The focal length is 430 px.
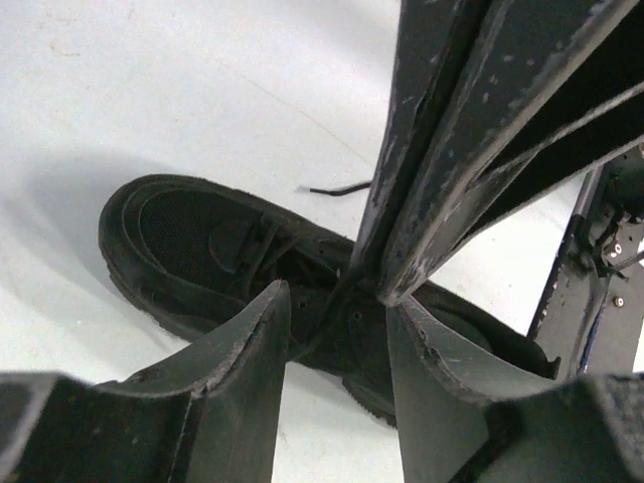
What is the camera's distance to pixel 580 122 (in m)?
0.083

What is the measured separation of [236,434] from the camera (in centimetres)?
7.6

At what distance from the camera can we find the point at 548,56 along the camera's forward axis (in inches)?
2.40

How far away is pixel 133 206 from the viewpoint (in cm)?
23.5

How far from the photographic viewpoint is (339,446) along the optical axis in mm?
299

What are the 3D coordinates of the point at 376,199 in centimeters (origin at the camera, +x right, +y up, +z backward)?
(1.2, 0.9, -9.3)

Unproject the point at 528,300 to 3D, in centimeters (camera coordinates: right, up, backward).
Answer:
(19.5, -5.5, -39.8)

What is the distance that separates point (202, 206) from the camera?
0.806 feet

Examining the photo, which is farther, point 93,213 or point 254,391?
point 93,213

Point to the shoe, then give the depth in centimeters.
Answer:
[198, 242], 23.5 centimeters

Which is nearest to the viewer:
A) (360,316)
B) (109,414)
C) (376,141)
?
(109,414)

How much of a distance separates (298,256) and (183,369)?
6.39 inches

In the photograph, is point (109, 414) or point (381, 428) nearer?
point (109, 414)

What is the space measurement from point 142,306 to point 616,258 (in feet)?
1.510

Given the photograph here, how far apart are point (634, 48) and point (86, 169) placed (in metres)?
0.301

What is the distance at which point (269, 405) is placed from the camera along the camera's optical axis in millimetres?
107

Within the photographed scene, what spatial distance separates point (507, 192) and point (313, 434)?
24.4cm

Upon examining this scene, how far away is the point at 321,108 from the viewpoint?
37.3cm
